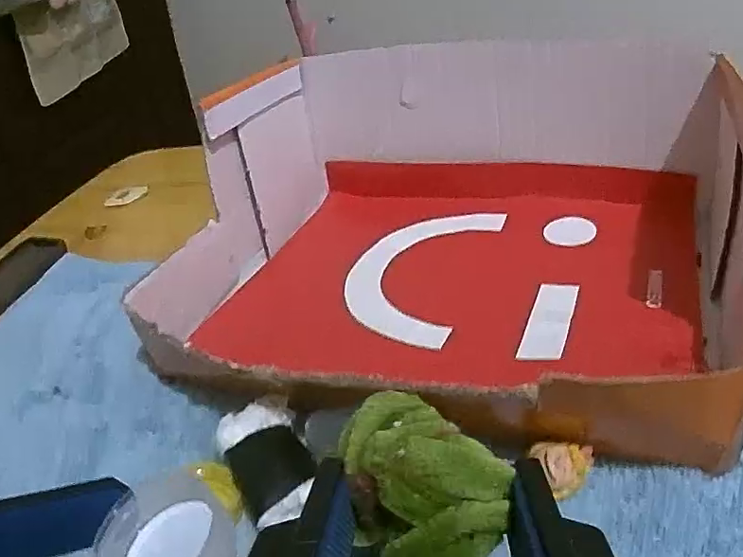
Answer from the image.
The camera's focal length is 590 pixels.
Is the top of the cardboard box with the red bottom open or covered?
The top of the box is open.
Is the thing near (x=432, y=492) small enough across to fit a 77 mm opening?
yes
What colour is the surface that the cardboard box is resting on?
Light blue
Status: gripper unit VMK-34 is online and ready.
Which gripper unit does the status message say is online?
VMK-34
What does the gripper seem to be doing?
Picking up a green item
